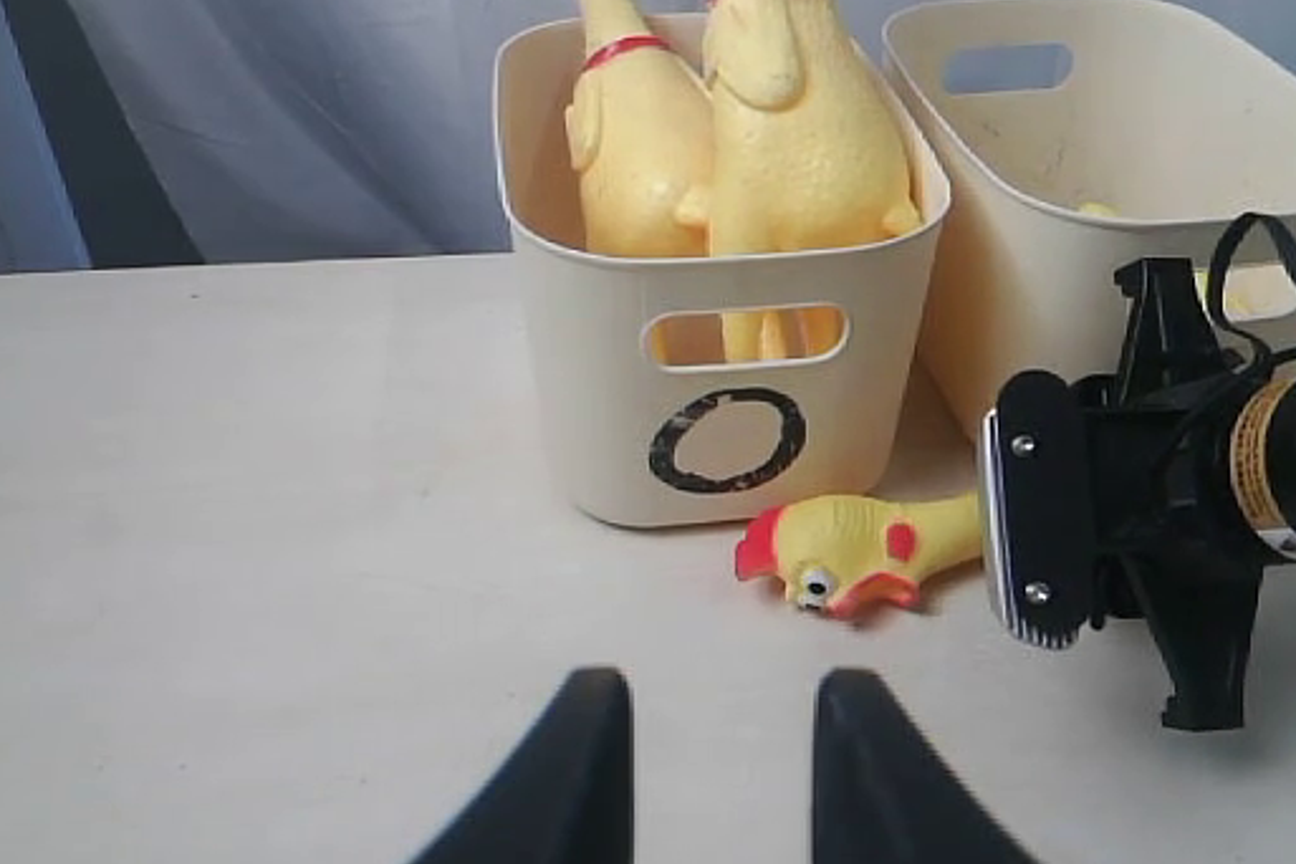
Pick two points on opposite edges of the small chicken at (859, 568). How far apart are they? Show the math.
Physical span ≈ 4.7 cm
Edge pixels: (857, 497), (861, 613)
Span in pixels = √((861 − 857)² + (613 − 497)²) = 116 px
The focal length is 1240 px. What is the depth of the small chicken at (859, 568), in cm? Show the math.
Distance from the camera = focal length × physical span / span in pixels = 1240 × 4.7 / 116 = 50.2 cm
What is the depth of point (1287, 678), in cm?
48.5
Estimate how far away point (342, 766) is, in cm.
44.5
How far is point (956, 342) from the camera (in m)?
0.576
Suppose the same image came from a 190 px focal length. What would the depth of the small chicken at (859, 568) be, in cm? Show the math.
Distance from the camera = focal length × physical span / span in pixels = 190 × 4.7 / 116 = 7.7 cm
